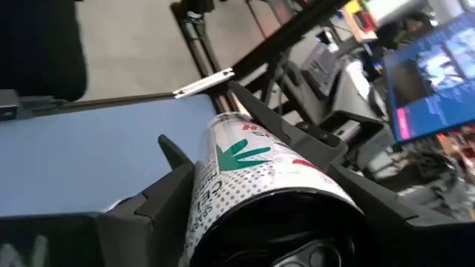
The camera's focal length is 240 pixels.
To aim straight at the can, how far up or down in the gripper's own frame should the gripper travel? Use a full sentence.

From the hand camera's perspective, the can is offset from the gripper centerline by 0.018 m up.

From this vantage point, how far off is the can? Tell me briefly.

The can appears at a camera distance of 0.077 m.

